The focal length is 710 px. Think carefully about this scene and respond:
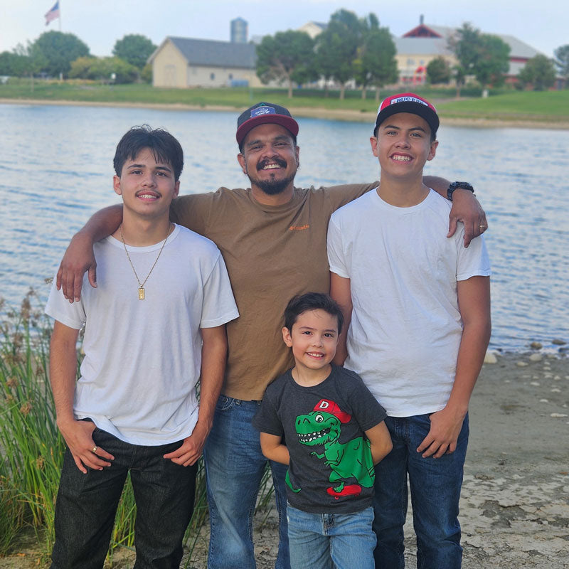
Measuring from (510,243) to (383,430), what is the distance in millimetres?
14568

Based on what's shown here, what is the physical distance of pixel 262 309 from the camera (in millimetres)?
3160

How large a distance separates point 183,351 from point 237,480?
651mm

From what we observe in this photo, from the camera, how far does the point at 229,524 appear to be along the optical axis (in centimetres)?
316

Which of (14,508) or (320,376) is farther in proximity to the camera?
(14,508)

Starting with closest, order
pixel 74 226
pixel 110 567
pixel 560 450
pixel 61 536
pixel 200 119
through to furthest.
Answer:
pixel 61 536 → pixel 110 567 → pixel 560 450 → pixel 74 226 → pixel 200 119

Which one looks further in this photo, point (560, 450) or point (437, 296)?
point (560, 450)

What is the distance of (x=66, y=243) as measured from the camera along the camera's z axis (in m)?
14.9

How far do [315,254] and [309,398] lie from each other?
66 centimetres

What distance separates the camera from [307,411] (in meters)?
2.89

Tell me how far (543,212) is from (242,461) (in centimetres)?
1899

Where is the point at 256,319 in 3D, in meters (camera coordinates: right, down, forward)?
(-0.13, 0.16, 3.16)

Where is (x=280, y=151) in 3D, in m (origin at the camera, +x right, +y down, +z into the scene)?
(-0.02, -0.61, 3.25)

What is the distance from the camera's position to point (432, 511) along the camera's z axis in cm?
301

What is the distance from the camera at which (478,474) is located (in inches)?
206

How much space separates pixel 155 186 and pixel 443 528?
1892mm

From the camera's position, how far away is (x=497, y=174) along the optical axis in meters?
27.8

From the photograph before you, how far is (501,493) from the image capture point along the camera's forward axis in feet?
15.8

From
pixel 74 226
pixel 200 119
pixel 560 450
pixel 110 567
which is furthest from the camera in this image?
pixel 200 119

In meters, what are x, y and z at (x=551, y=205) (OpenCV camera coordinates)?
(8.06, -2.37, 21.39)

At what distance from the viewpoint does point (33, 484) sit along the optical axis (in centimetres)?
378

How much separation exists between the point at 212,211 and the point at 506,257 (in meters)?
13.0

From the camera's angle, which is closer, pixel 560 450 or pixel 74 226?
pixel 560 450
